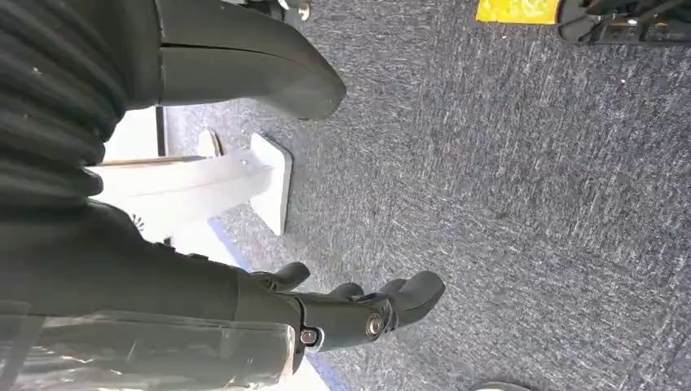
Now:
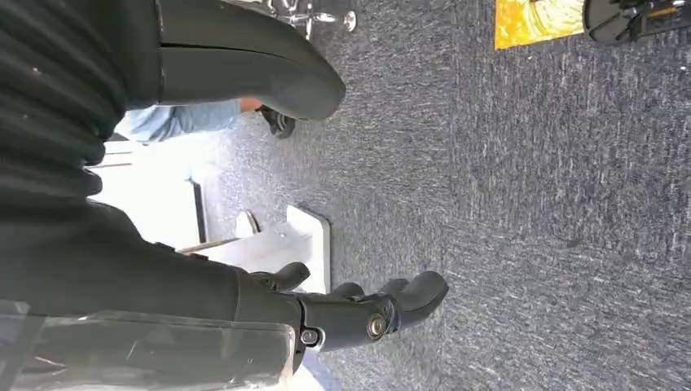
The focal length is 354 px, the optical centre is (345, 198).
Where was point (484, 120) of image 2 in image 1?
[451, 88]
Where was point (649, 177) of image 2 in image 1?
[572, 171]
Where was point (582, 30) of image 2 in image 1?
[553, 22]
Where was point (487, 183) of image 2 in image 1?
[442, 149]
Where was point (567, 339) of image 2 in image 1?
[478, 292]
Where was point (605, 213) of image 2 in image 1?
[532, 195]
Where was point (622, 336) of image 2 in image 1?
[518, 296]
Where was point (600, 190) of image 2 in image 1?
[532, 174]
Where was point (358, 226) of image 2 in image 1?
[319, 166]
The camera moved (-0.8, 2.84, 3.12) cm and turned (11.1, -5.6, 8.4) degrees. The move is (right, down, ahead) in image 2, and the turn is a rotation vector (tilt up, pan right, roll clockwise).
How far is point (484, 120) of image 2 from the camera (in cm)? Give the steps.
Match in image 1: (451, 88)
Lens distortion: small
With the camera's turn undone = (451, 88) rotated by (-11.1, 5.6, -8.4) degrees = (472, 141)
Shift in y = 141 - 120 = 21 px
Pixels from centre = 141 - 198 = -57 px
Depth = (focal length * move down - pixels from centre * move ahead) / shift = (354 * 2.84 - (-57) * 3.12) / 21 = (1005.36 - (-177.84)) / 21 = 1183.2 / 21 = 56.3 cm
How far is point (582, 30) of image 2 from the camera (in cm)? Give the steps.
Match in image 1: (553, 22)
Lens distortion: small
With the camera's turn undone = (553, 22) rotated by (-11.1, 5.6, -8.4) degrees = (559, 64)
Shift in y = 64 - 30 = 34 px
Pixels from centre = 64 - 198 = -134 px
Depth = (focal length * move down - pixels from centre * move ahead) / shift = (354 * 2.84 - (-134) * 3.12) / 34 = (1005.36 - (-418.08)) / 34 = 1423.44 / 34 = 41.9 cm
